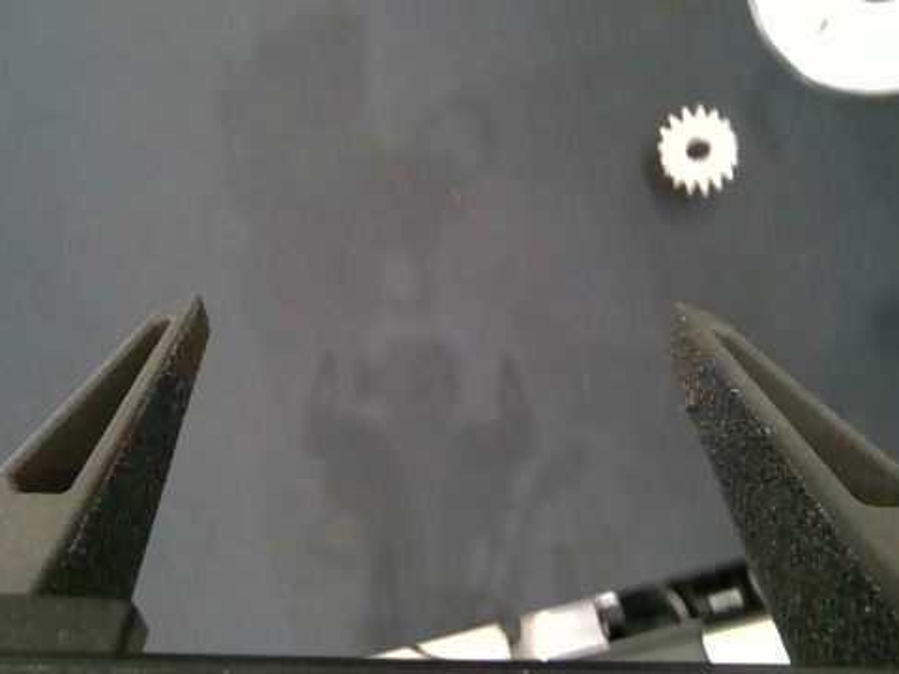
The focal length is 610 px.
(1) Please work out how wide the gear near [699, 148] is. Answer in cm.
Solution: 4.2 cm
